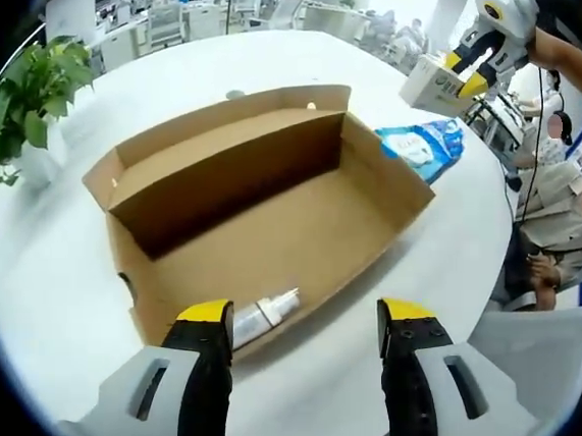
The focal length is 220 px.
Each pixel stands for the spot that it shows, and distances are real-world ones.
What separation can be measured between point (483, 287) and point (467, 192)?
209mm

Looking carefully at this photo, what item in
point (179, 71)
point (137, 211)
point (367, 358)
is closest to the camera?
point (137, 211)

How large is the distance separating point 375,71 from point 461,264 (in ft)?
2.188

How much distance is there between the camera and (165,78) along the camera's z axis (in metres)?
0.415

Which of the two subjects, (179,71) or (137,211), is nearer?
(137,211)

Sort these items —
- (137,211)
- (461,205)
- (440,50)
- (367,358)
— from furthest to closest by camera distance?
(440,50)
(461,205)
(367,358)
(137,211)

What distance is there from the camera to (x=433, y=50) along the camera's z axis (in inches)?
84.61

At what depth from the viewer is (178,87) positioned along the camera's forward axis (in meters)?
0.392

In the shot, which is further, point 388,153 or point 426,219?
point 426,219

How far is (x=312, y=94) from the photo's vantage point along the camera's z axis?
0.289 meters

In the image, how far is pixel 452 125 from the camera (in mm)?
353

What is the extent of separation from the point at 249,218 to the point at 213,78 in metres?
0.399

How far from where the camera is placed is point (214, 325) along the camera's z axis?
80 millimetres

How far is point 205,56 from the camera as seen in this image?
499 mm

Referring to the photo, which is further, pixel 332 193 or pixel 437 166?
pixel 437 166

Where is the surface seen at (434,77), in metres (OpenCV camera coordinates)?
(0.148, -0.146, 0.151)

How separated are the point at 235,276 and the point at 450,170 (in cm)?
45.4

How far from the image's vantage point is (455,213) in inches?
11.98

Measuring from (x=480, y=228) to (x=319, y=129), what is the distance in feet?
1.184

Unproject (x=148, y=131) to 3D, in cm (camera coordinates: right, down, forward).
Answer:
(-21.3, -12.1, 24.7)

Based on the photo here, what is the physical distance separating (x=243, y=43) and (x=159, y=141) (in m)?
0.615

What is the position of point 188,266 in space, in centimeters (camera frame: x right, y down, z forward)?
(-11.4, 5.4, 21.4)

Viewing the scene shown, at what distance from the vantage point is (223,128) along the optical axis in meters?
0.304
